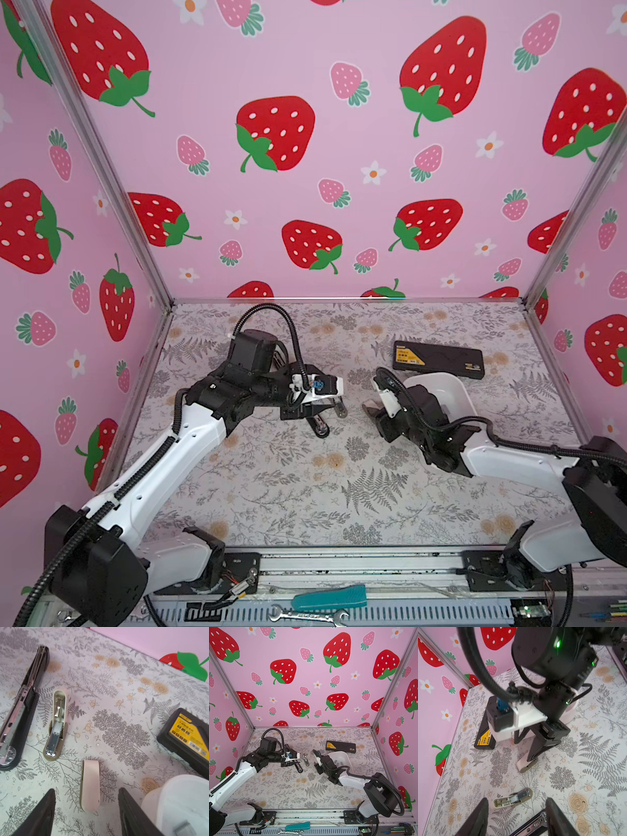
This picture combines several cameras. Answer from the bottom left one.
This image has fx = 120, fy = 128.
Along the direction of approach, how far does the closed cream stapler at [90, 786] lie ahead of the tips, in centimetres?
The fingertips would come level with the closed cream stapler at [90, 786] after a forward move of 4.2cm.
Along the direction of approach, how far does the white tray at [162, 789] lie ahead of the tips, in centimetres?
The fingertips would come level with the white tray at [162, 789] after a forward move of 2.4cm.
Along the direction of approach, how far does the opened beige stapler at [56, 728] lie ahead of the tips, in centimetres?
The fingertips would come level with the opened beige stapler at [56, 728] after a forward move of 11.8cm.
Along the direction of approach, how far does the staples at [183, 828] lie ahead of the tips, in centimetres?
The fingertips would come level with the staples at [183, 828] after a forward move of 2.4cm.
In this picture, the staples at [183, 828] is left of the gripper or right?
To center on the staples at [183, 828], the arm must translate right.
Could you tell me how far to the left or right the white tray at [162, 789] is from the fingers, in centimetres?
Seen from the wrist camera, the white tray at [162, 789] is offset from the fingertips by 8.4cm to the right.
